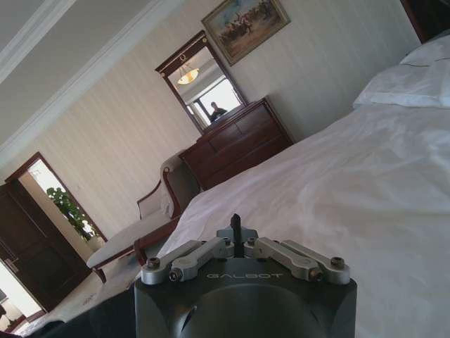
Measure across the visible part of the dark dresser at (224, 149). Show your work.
Real size ≈ 112.0 cm
Endpoints: (191, 169), (278, 119)
Apparent size = √((278 - 191)² + (169 - 119)²) = 100 px
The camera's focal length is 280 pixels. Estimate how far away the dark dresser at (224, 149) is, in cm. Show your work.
Distance from the camera = focal length · real size / apparent size = 280 · 112.0 / 100 = 313.6 cm
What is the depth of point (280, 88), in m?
3.187
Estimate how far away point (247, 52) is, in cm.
313.7
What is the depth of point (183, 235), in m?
1.111
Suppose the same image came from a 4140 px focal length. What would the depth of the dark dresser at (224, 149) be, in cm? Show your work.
Distance from the camera = focal length · real size / apparent size = 4140 · 112.0 / 100 = 4636.8 cm
